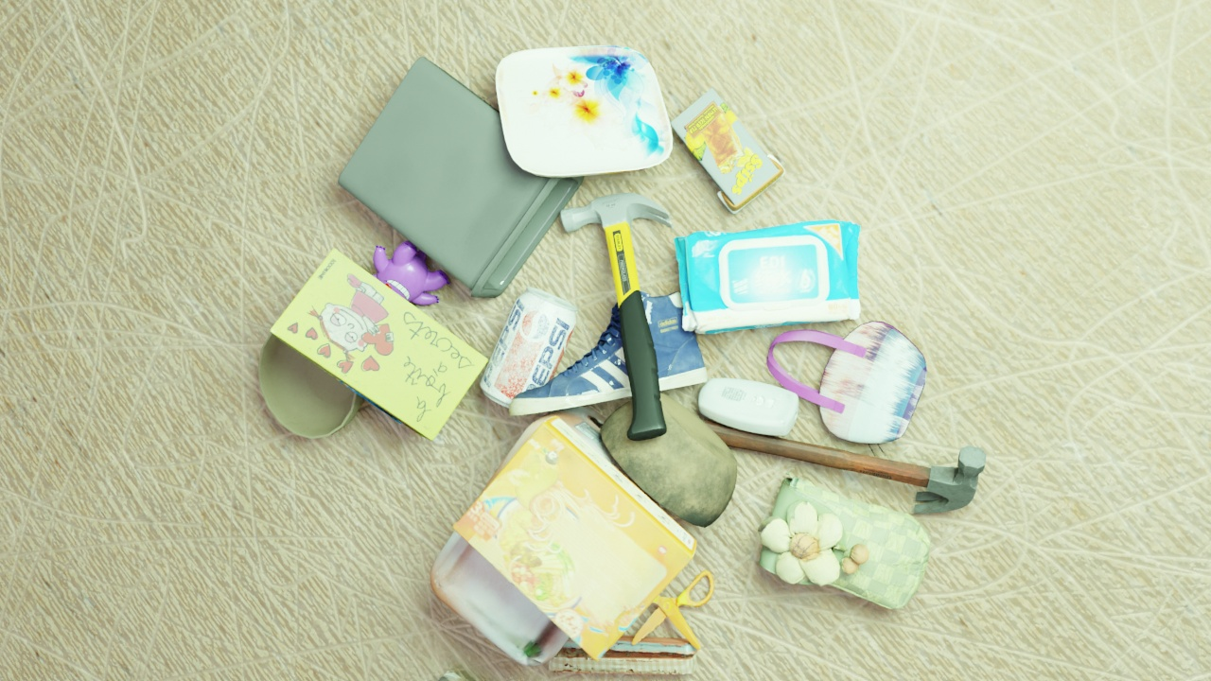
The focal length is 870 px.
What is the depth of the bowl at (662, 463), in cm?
94.8
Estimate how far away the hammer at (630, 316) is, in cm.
94.6
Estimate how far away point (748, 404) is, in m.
0.98
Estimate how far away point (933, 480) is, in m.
0.96
